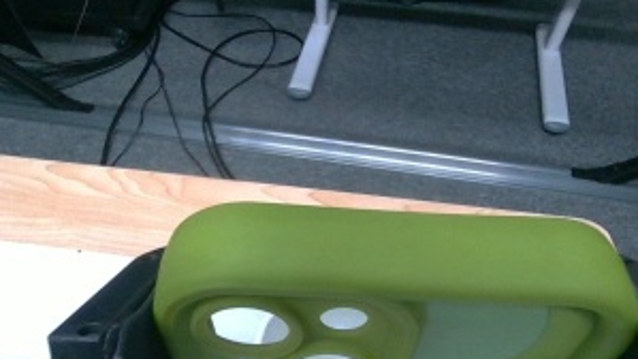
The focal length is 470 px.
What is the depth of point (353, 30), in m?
1.569
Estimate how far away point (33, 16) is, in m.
1.299
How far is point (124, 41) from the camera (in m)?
1.494
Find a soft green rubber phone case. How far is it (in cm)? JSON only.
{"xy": [389, 338], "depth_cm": 7.4}
